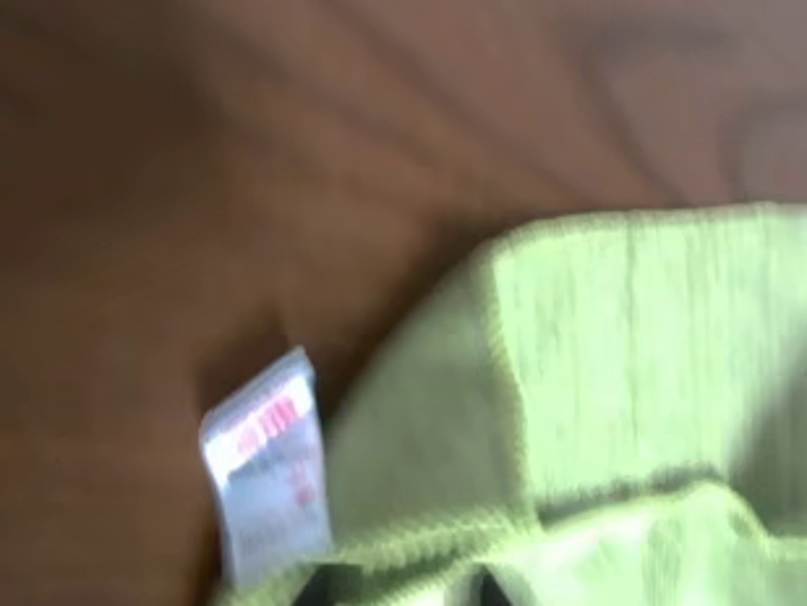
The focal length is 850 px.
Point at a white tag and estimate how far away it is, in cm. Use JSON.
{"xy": [265, 447], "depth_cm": 16.3}
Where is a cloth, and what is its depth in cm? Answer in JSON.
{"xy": [583, 424], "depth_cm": 23.7}
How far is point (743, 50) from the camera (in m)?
0.311
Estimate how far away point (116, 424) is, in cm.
14.5
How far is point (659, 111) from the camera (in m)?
0.269
